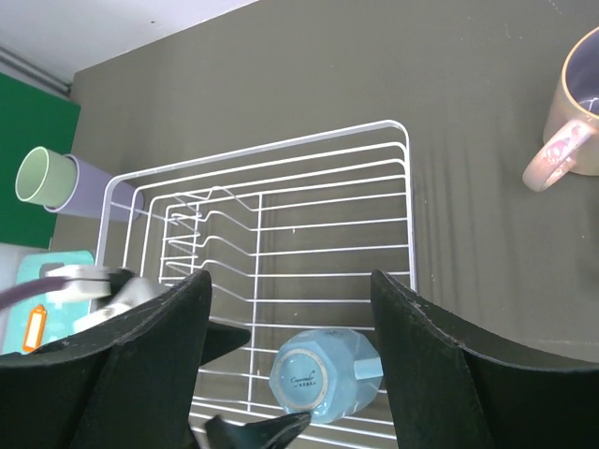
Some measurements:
Sliding the pinkish mug over to the light blue cup would move it in the image in this vertical direction: down.
The sideways direction that takes the gripper toward the light blue cup is right.
To reach the horizontal middle of the picture, the pinkish mug must slide left.
